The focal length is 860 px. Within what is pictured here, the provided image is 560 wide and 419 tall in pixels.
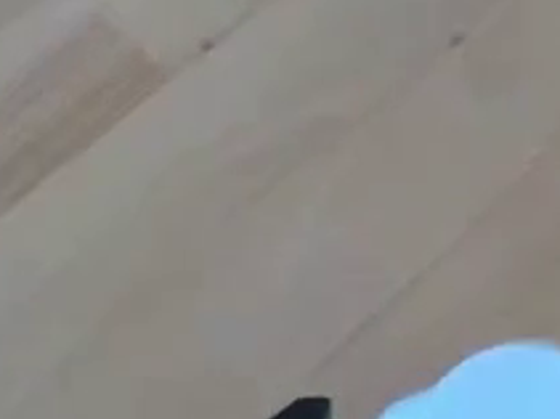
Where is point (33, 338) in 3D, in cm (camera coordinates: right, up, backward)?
(-6.5, -3.5, -24.2)

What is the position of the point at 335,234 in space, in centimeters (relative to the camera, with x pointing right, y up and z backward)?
(1.7, -0.7, -24.8)

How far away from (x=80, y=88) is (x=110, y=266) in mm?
58

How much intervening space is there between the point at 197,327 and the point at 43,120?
0.258ft

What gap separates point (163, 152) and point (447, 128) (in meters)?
0.084

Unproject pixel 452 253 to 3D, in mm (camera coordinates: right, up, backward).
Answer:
(50, -12, -243)

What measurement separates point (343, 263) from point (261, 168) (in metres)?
0.038

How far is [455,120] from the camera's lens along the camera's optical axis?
0.260 m

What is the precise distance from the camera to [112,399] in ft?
0.765

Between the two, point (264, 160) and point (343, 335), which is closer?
point (343, 335)

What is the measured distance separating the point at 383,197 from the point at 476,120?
0.127 feet

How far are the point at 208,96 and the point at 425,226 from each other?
0.250ft

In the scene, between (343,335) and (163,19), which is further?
(163,19)

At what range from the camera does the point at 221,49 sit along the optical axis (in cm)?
27.5

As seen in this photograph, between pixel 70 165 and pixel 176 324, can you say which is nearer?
pixel 176 324

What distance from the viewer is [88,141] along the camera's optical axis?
0.264 meters

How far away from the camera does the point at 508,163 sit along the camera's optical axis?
0.254m

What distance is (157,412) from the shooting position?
0.231 metres

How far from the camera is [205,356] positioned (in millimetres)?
236

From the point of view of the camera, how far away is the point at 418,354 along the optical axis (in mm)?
232

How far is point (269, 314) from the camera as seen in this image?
24.0cm
